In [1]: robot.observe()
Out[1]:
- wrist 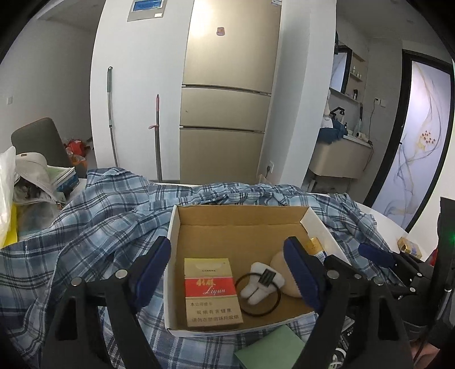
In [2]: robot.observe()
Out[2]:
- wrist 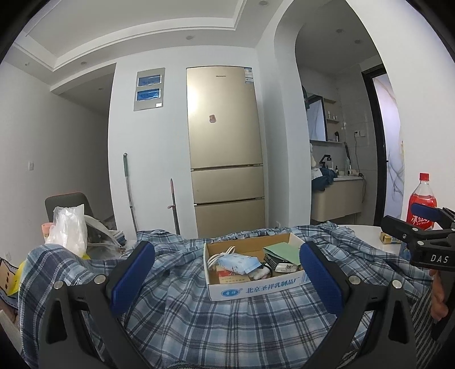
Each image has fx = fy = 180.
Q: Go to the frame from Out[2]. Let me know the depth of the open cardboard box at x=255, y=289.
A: Approx. 26.6 cm
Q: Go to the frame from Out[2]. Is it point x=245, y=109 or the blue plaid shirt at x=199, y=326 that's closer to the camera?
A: The blue plaid shirt at x=199, y=326
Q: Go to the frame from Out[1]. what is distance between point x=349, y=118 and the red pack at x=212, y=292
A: Approx. 223.0 cm
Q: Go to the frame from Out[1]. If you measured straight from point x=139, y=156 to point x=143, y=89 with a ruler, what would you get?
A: Approx. 62.1 cm
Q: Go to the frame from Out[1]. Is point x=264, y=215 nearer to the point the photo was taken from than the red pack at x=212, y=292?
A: No
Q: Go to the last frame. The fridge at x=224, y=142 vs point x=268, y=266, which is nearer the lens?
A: Point x=268, y=266
